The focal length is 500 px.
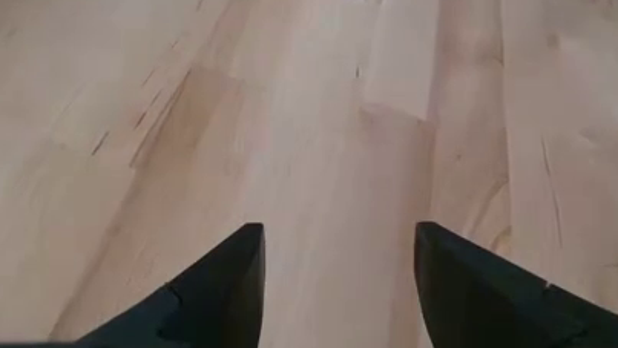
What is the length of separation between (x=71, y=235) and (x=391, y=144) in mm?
163

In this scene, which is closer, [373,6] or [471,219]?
[471,219]

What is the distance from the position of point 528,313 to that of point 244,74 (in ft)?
0.733

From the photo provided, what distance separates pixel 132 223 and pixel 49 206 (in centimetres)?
3.3

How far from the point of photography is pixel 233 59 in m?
0.272

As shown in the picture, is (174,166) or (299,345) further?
(174,166)

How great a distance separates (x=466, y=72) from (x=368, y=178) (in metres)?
0.120

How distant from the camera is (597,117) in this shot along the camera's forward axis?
1.104 feet

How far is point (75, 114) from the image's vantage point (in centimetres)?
22.5

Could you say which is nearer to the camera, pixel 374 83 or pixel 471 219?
pixel 471 219

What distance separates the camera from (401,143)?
27.2 cm

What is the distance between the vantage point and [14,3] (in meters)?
0.250

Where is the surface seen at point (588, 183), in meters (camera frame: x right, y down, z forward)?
(0.166, 0.005, 0.298)

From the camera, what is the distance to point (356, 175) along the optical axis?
25.2 cm

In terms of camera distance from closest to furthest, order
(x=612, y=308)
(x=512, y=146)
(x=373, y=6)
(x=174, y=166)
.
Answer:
(x=174, y=166)
(x=612, y=308)
(x=512, y=146)
(x=373, y=6)

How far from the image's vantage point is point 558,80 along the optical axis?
13.67 inches

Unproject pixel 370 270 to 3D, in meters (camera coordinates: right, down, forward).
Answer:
(0.027, 0.043, 0.225)

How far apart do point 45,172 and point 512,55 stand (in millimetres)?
302

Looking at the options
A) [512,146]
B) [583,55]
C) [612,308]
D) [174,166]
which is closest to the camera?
[174,166]

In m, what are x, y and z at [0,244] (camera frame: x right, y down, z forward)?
(-0.118, 0.027, 0.186)

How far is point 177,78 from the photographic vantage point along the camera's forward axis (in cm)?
25.3

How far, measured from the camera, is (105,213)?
205 millimetres

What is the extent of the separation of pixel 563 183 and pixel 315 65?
0.161m
